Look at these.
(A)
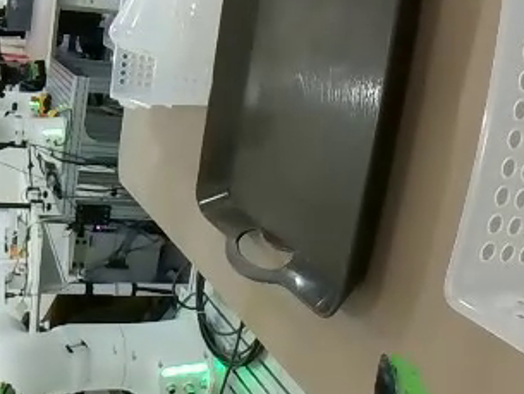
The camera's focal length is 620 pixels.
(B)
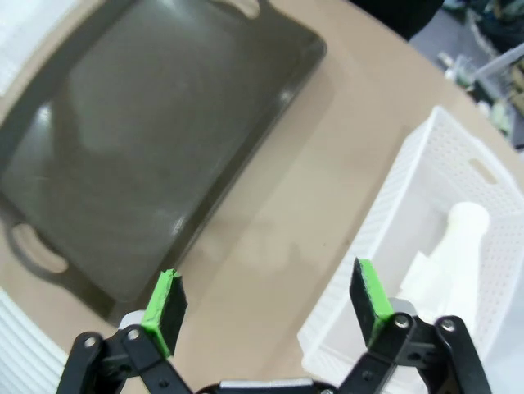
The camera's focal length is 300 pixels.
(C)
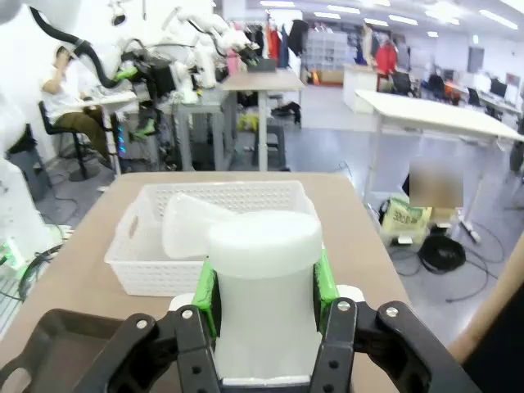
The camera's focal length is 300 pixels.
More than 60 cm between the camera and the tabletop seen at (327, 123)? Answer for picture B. no
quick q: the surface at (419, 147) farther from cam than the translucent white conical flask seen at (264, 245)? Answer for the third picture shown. yes
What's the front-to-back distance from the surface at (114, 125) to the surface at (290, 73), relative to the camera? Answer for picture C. Depth difference is 43.8 cm.
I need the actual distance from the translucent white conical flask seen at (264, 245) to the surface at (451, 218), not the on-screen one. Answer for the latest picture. About 209.8 cm, straight-line.
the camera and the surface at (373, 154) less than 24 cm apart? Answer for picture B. no
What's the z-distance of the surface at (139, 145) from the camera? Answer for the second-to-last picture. I'd say 29.1 cm.
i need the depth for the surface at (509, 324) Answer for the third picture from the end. It's about 22.8 cm away.
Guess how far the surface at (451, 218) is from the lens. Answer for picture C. Depth: 176.2 cm.
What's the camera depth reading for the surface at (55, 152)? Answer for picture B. Close to 27.8 cm.
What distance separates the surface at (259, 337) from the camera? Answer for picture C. Maybe 12.6 cm.
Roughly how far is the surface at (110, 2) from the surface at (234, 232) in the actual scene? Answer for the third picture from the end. Best guess: 211.3 cm.
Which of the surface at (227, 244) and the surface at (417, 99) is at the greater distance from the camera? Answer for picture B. That would be the surface at (417, 99).
